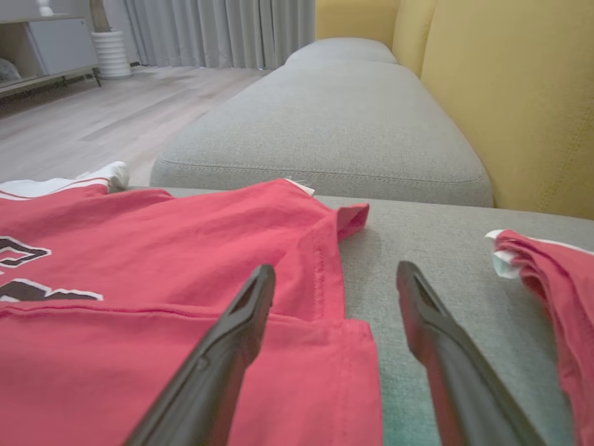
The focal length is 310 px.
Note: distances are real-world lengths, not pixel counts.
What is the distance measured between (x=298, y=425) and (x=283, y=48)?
3630 millimetres

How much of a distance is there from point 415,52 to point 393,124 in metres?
1.01

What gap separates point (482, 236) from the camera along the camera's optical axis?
23.6 centimetres

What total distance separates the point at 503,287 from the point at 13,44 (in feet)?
9.81

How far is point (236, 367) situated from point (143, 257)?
0.16 m

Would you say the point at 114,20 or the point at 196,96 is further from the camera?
the point at 114,20

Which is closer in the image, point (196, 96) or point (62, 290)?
point (62, 290)

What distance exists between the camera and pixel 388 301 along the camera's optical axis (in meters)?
0.17

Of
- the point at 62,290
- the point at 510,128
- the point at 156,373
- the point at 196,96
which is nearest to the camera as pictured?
the point at 156,373

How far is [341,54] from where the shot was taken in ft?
4.94

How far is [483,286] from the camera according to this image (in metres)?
0.18

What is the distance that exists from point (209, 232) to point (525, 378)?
206 millimetres

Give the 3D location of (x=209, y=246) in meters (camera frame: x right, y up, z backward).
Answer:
(-0.058, -0.016, -0.210)

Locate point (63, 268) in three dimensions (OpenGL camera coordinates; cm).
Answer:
(-14.6, -2.9, -20.3)

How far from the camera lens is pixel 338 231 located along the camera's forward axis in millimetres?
228

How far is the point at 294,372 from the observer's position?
4.95 inches

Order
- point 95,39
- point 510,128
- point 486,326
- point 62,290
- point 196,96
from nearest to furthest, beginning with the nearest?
point 486,326
point 62,290
point 510,128
point 196,96
point 95,39

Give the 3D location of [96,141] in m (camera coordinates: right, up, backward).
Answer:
(-0.948, 0.384, -1.571)

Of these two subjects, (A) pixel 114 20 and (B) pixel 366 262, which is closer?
(B) pixel 366 262

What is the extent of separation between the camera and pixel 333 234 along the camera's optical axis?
7.13 inches

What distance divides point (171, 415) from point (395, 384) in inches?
4.14

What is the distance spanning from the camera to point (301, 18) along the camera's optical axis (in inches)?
120.89

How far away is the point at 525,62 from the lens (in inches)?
16.90
